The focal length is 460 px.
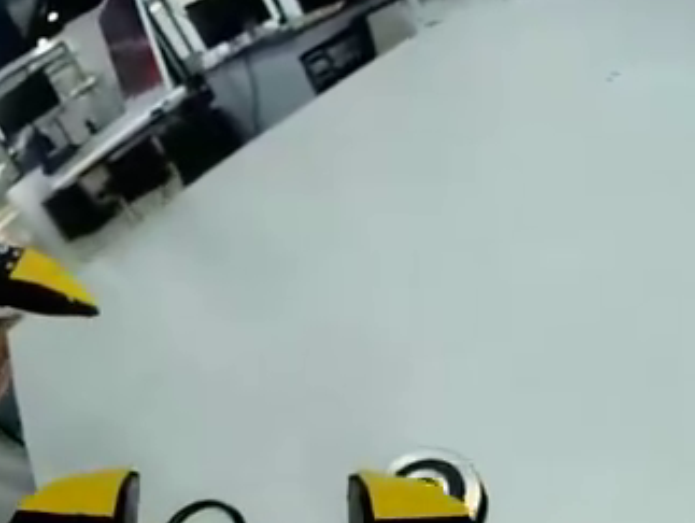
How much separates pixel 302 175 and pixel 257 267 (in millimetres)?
155

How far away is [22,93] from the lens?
262.1cm

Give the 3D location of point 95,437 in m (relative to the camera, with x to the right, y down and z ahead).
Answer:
(-0.156, 0.117, 0.245)

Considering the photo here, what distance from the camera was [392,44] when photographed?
6.681 ft

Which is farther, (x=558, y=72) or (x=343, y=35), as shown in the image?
(x=343, y=35)

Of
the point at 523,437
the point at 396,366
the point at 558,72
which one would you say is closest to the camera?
the point at 523,437

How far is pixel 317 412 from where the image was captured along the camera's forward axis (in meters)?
0.217

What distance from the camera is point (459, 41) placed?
2.339 ft

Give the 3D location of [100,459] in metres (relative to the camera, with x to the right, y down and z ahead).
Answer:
(-0.143, 0.124, 0.228)

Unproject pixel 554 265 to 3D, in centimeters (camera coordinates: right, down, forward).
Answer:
(11.7, 0.3, 23.9)

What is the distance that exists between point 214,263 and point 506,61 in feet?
1.506

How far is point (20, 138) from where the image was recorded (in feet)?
9.048

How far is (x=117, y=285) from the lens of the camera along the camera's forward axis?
422 mm

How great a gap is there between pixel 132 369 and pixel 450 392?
0.223m

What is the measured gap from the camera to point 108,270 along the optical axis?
46.3 centimetres

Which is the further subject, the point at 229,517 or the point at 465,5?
the point at 465,5

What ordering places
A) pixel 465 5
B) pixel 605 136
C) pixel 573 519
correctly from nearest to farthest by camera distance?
pixel 573 519 < pixel 605 136 < pixel 465 5

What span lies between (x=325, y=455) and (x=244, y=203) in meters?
0.329

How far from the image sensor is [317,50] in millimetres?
1966

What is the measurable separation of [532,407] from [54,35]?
502.1 centimetres

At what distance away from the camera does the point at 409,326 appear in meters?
0.245

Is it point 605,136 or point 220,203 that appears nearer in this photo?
point 605,136

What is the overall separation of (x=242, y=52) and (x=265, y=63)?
0.763 ft
